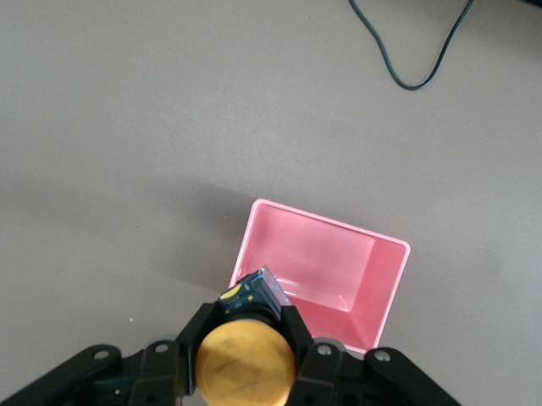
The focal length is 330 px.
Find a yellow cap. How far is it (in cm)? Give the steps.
Pixel: (246, 361)
Opposite edges: (196, 362), (294, 362)
Span in the image = 294 - 196 = 98 px
Physical span: about 3.7 cm
Depth = focal length * physical span / span in the image = 330 * 3.7 / 98 = 12.5 cm
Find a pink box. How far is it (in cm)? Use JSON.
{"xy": [337, 270], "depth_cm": 35.8}
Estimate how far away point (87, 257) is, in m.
0.358
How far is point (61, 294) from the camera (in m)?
0.362
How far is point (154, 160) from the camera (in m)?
0.349
